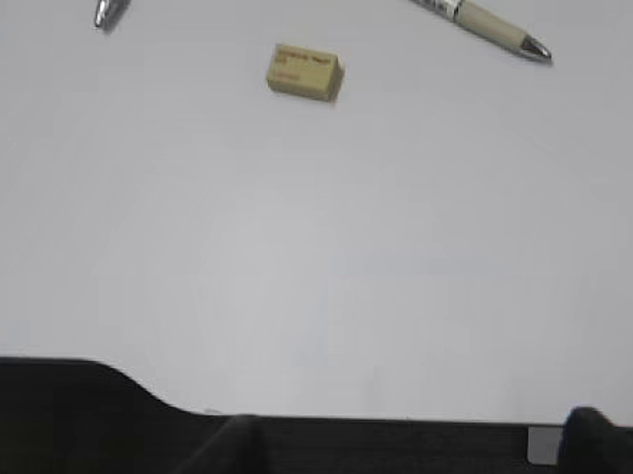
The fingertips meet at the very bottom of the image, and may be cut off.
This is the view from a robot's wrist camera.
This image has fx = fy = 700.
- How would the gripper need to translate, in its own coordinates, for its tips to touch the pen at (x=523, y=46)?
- right 0.060m, then up 0.050m, then forward 0.278m
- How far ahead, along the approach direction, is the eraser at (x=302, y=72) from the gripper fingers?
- roughly 0.270m
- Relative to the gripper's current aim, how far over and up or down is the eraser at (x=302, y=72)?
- left 0.051m, then up 0.039m
